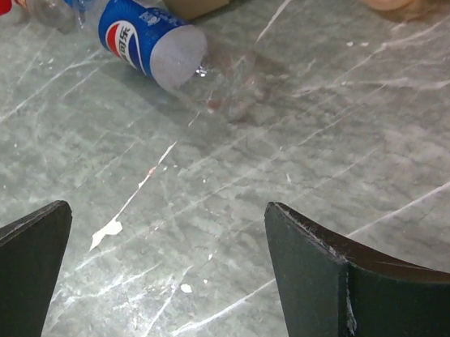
1. Keeping the camera still, which direction would the blue label have to move to be centred left-to-right in the image? Answer left or right.
right
2. would sliding the gripper to the right take it further from the Pepsi bottle? Yes or no?
No.
